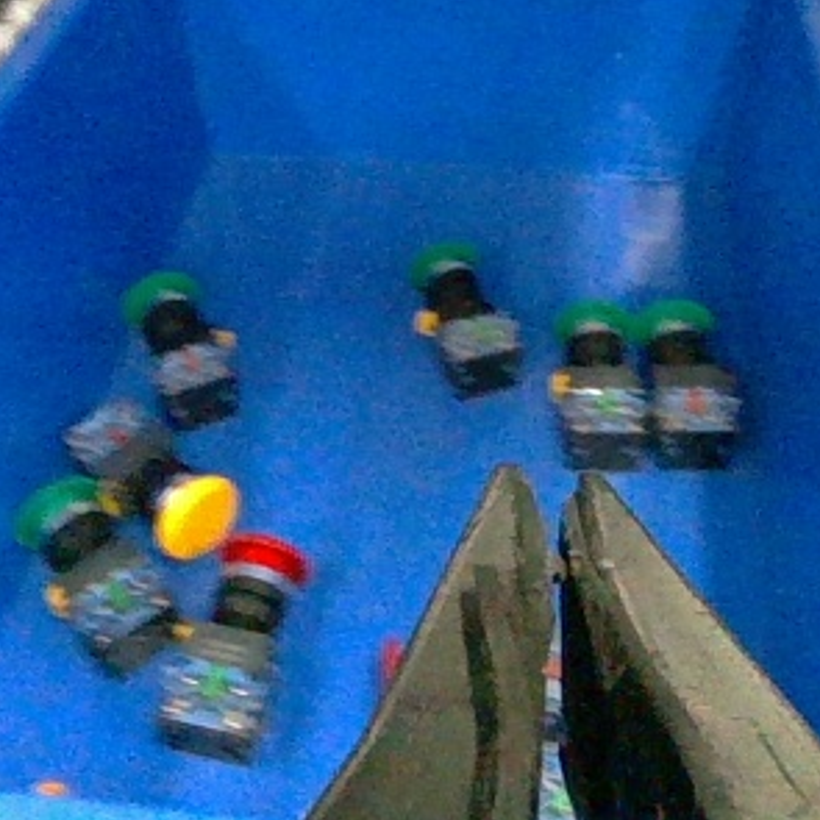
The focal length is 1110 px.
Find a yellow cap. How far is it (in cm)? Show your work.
Location: (201, 507)
Edges: (195, 476), (195, 557)
Size in the image = 557 - 476 = 81 px
Actual size ≈ 3.3 cm
Depth = focal length * actual size / size in the image = 1110 * 3.3 / 81 = 45.2 cm
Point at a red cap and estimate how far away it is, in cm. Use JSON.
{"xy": [251, 548], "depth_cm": 43.0}
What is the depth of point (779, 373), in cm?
47.9
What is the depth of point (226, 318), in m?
0.590
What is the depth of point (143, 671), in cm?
41.8
